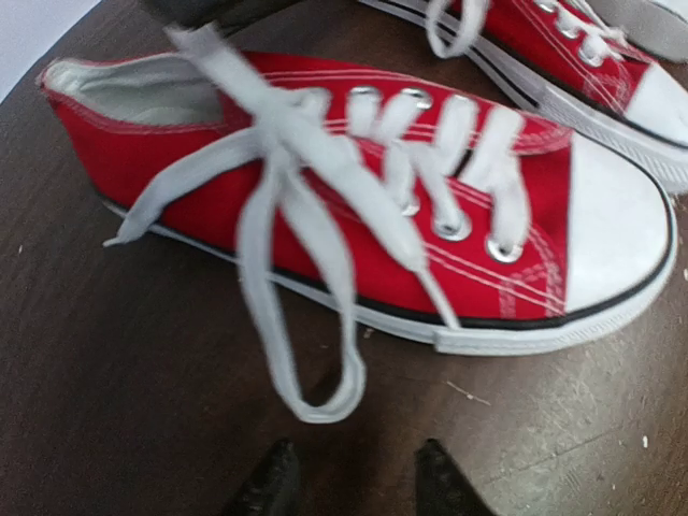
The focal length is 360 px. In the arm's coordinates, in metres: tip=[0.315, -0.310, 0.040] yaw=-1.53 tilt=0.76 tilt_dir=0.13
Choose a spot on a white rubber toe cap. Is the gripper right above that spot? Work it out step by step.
White rubber toe cap: pixel (619, 231)
Spot straight below the gripper: (363, 441)
Offset right in the picture ≈ 0.082 m
Offset up in the picture ≈ 0.061 m
Picture right, in the arm's axes = (cos(yaw), sin(yaw)) = (cos(-1.53), sin(-1.53)) = (0.041, -0.999)
Picture up, in the arm's axes = (-sin(yaw), cos(yaw)) = (0.999, 0.041)
Move = offset right * picture right + offset up * picture up = 0.082 * (0.041, -0.999) + 0.061 * (0.999, 0.041) = (0.064, -0.079) m
New position = tip + move = (0.315, -0.310) + (0.064, -0.079) = (0.379, -0.389) m
Length of the move = sqrt(0.064^2 + (-0.079)^2) = 0.102 m
Lined up (within 0.02 m)? 0.102 >= 0.02, so no
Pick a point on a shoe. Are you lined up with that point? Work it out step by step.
Shoe: pixel (488, 233)
Spot straight below the gripper: (363, 441)
Offset right in the picture ≈ 0.037 m
Offset up in the picture ≈ 0.061 m
Picture right, in the arm's axes = (cos(yaw), sin(yaw)) = (cos(-1.53), sin(-1.53)) = (0.041, -0.999)
Picture up, in the arm's axes = (-sin(yaw), cos(yaw)) = (0.999, 0.041)
Move = offset right * picture right + offset up * picture up = 0.037 * (0.041, -0.999) + 0.061 * (0.999, 0.041) = (0.062, -0.034) m
New position = tip + move = (0.315, -0.310) + (0.062, -0.034) = (0.377, -0.344) m
Length of the move = sqrt(0.062^2 + (-0.034)^2) = 0.071 m
Lined up (within 0.02 m)? 0.071 >= 0.02, so no
